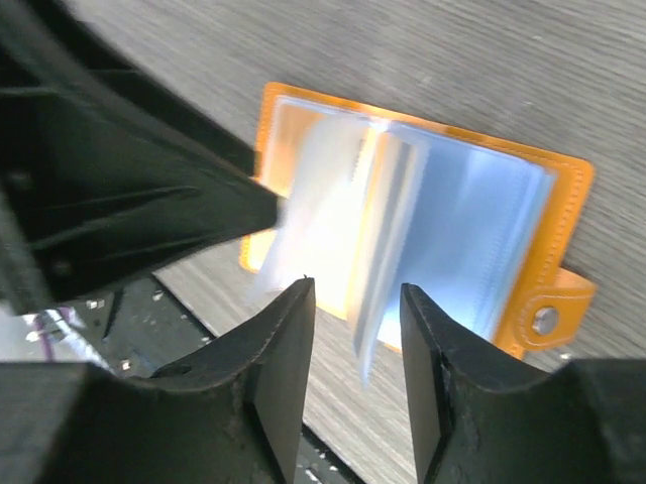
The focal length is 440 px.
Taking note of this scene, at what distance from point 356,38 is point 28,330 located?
0.429m

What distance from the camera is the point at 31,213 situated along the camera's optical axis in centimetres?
12.3

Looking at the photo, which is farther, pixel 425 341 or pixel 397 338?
pixel 397 338

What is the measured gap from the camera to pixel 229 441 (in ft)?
0.200

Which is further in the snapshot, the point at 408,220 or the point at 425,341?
the point at 408,220

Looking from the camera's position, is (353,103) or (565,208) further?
(353,103)

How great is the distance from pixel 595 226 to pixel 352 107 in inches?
4.49

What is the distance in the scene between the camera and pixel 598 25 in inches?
5.60

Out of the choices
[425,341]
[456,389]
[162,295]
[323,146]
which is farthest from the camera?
[162,295]

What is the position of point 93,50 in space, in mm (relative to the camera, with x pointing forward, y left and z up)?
(147, 73, 62)

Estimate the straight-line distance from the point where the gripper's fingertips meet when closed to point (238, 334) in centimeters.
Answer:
5.8

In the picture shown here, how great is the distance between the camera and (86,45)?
145mm

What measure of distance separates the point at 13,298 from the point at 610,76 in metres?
0.198

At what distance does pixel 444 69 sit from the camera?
0.578 ft

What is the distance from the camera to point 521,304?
0.539ft

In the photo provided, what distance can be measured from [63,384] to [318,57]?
20.3 centimetres

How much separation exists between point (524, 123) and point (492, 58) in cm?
2.9

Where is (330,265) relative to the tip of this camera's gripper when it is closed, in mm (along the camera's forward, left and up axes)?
(67, 6, 6)

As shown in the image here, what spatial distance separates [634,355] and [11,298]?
0.202 meters

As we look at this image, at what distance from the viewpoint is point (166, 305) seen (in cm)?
31.3

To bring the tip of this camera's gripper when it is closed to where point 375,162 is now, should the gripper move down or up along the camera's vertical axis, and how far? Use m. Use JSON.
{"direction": "up", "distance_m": 0.052}

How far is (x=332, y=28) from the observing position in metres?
0.205

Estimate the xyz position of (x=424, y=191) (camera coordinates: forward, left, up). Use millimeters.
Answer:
(178, -42, 21)

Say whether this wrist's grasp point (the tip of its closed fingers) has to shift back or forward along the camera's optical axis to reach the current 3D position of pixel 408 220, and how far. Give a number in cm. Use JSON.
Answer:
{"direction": "forward", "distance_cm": 3.6}

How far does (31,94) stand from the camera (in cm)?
11.0

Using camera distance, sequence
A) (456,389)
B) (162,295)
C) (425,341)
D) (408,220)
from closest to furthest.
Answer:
(456,389) → (425,341) → (408,220) → (162,295)

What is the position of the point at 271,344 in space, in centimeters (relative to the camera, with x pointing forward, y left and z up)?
(9.2, 1.0, -2.1)
